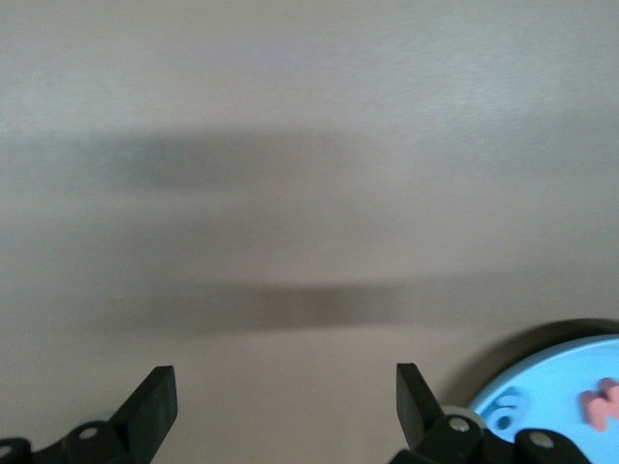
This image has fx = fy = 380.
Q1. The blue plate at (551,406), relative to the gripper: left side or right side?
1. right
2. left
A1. 1

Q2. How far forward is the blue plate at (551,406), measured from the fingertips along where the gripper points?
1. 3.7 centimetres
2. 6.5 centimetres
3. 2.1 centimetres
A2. 2

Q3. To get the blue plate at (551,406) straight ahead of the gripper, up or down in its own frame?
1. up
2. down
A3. 2

